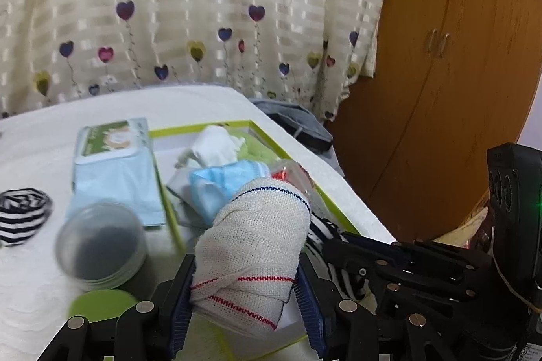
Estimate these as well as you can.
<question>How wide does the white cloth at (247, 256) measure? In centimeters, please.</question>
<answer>4.5 cm</answer>
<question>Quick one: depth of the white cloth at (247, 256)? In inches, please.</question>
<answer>3.7 in</answer>
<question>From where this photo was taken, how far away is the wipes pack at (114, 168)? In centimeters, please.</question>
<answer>18.5 cm</answer>
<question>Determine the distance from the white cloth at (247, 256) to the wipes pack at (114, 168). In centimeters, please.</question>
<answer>15.3 cm</answer>
